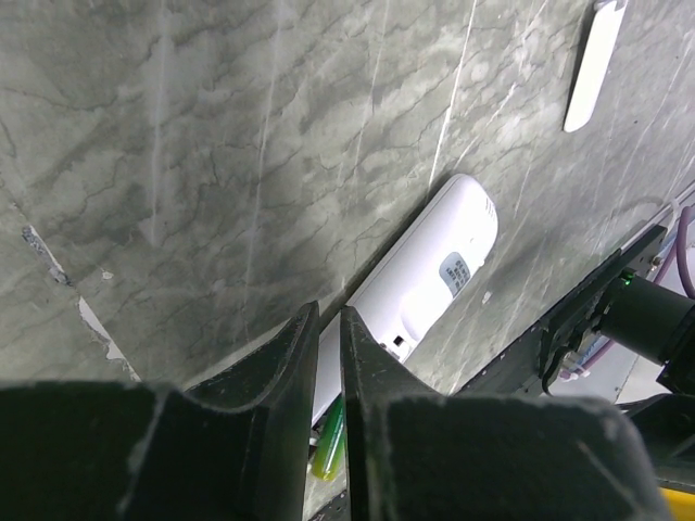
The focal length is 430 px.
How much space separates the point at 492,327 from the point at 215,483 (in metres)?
0.253

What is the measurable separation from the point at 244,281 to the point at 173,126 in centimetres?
5.2

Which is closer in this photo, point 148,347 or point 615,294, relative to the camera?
point 148,347

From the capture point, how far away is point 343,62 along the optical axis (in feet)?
0.401

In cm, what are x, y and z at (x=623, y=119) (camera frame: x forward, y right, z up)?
(26.1, 17.3, 8.9)

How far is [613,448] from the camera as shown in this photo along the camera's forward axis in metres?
0.031

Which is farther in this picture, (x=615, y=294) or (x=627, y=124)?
(x=615, y=294)

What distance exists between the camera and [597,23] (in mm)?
183

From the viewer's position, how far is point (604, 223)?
32.3cm

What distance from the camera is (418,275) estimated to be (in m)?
0.164

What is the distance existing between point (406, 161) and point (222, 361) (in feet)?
0.317

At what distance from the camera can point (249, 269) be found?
13.4 cm

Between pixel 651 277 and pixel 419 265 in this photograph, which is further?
pixel 651 277

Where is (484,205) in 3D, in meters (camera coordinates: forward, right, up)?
(0.172, 0.056, 0.023)

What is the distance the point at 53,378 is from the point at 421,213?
13.4 centimetres

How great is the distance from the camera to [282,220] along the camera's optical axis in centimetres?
13.4

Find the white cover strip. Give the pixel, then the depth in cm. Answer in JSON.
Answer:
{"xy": [593, 65], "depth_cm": 20.0}

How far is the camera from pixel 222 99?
106 mm
